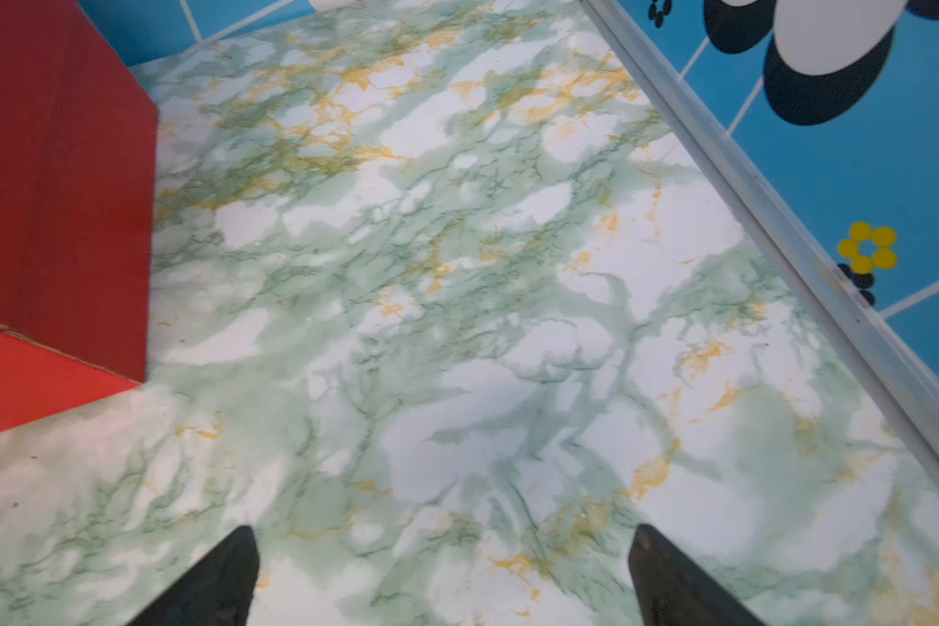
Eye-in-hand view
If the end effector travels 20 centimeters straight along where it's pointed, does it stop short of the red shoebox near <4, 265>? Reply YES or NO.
NO
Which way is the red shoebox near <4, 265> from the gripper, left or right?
Left
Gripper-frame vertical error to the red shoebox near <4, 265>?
Up 3.8 centimeters
